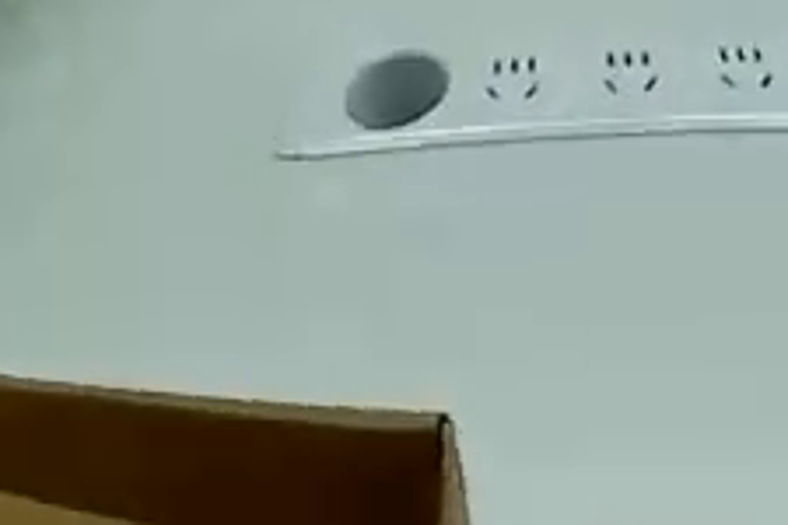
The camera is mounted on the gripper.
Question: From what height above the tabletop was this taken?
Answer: 18.0cm

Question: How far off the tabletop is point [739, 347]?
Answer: 0.0cm

